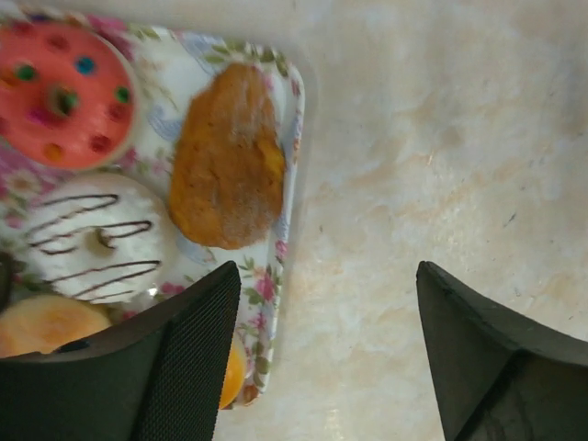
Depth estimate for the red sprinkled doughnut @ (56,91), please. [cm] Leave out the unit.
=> 19.2
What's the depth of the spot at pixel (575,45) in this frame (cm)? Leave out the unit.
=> 21.5
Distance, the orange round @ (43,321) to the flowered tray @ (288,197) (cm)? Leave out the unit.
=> 14.0
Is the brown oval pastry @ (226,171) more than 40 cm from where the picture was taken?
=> no
